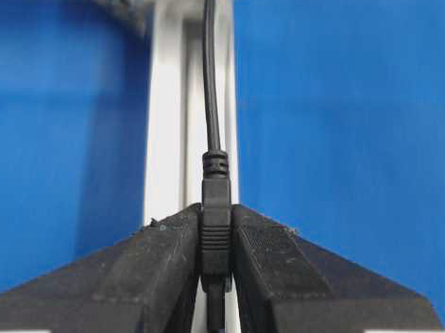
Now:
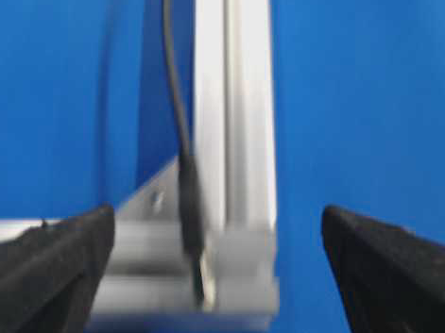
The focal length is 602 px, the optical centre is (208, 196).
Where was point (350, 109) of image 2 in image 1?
out of view
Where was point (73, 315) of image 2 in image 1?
on the gripper
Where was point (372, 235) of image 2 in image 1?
on the gripper
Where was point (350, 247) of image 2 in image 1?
on the gripper
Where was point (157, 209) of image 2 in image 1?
out of view
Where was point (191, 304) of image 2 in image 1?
out of view
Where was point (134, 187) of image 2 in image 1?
out of view
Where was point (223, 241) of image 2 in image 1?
out of view
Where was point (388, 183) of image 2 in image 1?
out of view
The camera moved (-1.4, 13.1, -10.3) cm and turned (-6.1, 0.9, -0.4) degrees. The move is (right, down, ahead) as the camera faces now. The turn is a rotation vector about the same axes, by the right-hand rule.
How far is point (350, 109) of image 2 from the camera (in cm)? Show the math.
Match in image 1: out of view, so can't triangulate
Depth ~ 26.5 cm
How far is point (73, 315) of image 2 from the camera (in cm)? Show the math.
Match in image 1: it moves with the camera, so can't triangulate
Depth ~ 12.8 cm
